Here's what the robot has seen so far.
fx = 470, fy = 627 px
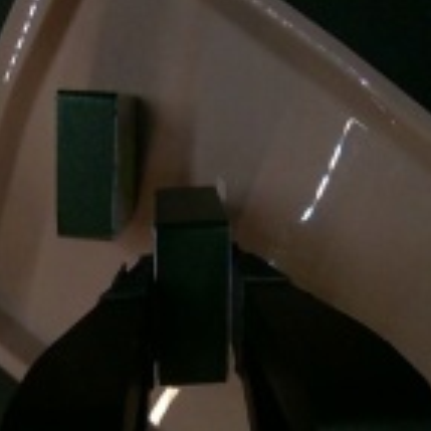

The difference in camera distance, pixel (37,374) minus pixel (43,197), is -10.7cm.
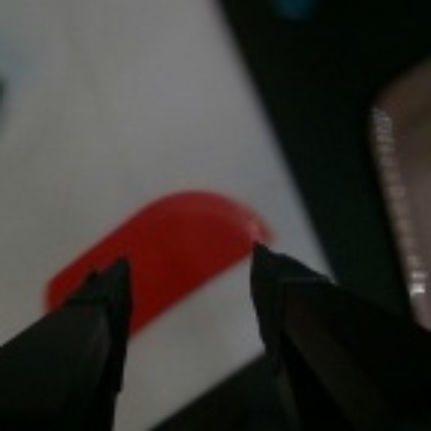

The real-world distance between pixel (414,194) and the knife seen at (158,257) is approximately 12.6cm.
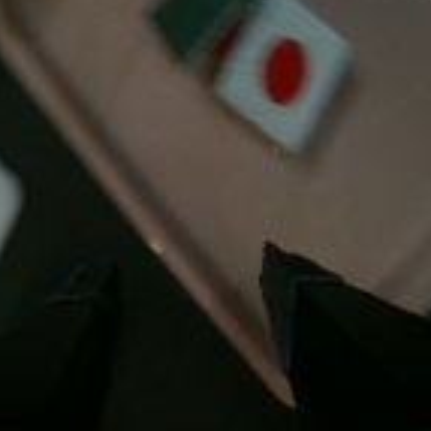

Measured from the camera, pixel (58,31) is 22.6cm away.
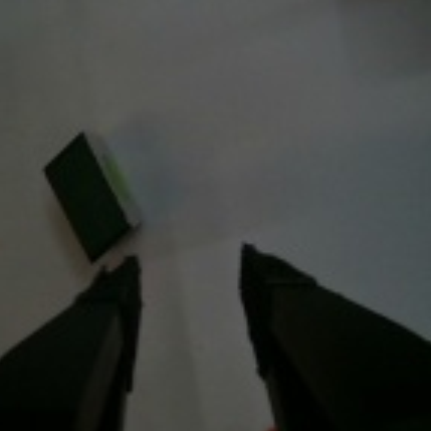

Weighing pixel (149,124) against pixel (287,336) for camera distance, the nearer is pixel (287,336).
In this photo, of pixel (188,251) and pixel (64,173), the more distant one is pixel (188,251).
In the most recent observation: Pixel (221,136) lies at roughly 22.1cm from the camera.
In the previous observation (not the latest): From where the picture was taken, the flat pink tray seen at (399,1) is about 22.6cm away.
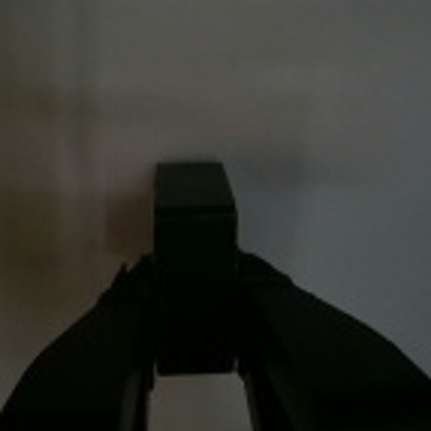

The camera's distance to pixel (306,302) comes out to 10.6cm.
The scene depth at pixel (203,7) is 14.9cm.
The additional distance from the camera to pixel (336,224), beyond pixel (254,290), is 6.1cm.
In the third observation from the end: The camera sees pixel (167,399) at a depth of 24.7cm.
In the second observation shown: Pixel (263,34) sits 22.9cm from the camera.
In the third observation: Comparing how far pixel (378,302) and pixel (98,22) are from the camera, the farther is pixel (98,22).
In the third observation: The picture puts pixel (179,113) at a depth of 23.2cm.
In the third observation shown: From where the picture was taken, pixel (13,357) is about 8.5cm away.
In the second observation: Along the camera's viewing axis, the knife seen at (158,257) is 23.0cm out.
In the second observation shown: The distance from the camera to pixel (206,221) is 23.0cm.
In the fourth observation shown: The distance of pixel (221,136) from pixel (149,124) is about 3.4cm.
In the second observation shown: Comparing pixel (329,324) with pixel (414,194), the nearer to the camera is pixel (329,324).
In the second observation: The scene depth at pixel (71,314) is 10.1cm.
